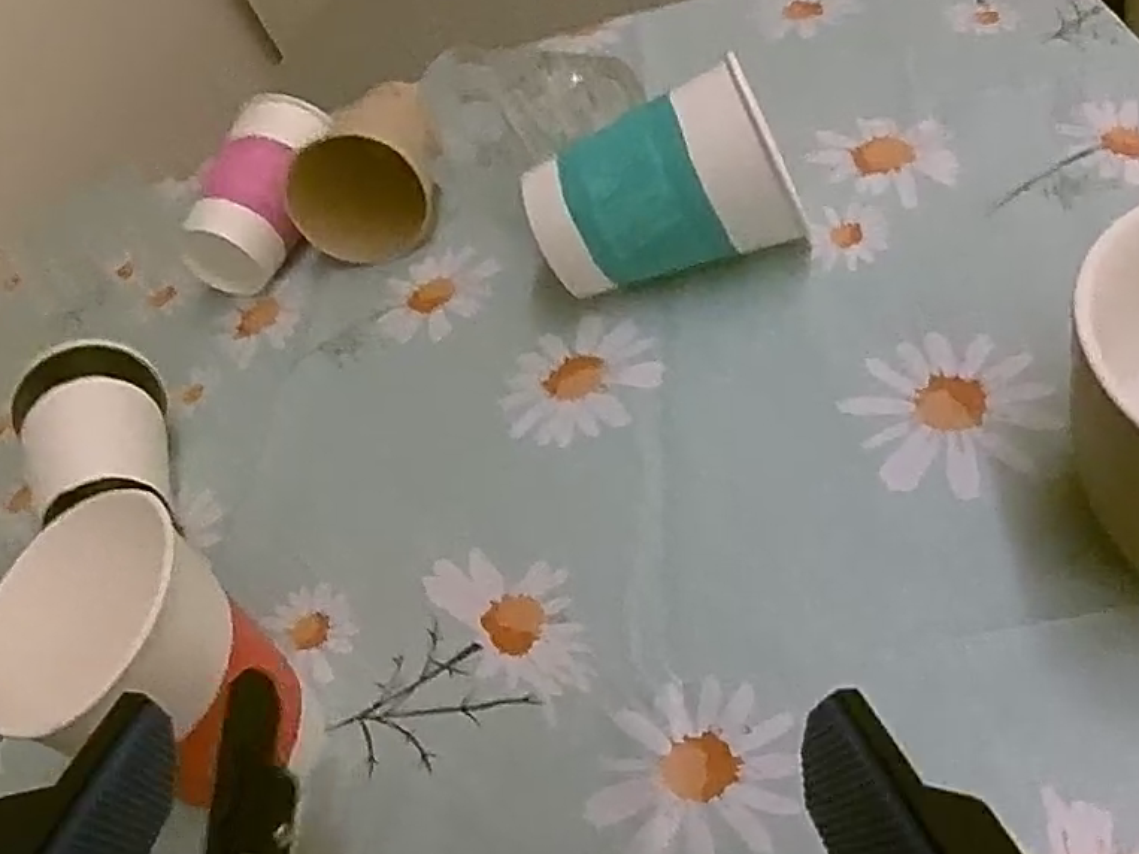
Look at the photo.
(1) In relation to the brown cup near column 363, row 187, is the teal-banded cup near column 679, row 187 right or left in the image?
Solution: Right
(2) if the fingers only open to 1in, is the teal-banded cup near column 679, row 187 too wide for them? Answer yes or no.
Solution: Yes
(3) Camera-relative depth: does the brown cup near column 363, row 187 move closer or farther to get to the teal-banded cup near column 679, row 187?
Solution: Closer
